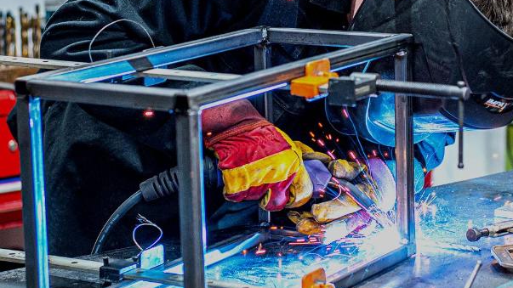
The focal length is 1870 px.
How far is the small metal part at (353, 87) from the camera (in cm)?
226.7
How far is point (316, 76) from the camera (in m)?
2.282
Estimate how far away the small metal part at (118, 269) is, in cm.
242.8
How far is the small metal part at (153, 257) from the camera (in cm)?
246.9
